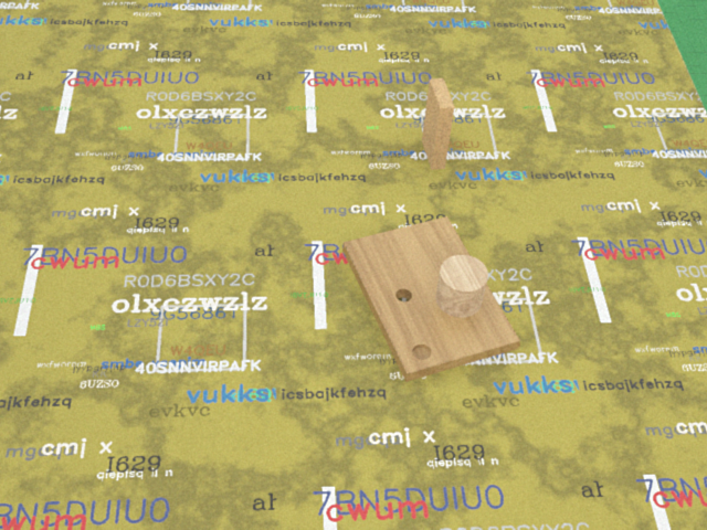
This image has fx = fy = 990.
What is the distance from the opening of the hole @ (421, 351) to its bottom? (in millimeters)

~3 mm

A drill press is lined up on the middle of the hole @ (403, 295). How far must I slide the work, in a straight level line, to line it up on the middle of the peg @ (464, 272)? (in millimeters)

~32 mm

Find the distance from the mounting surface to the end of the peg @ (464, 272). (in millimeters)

~23 mm

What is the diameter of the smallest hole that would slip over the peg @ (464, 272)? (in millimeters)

~27 mm

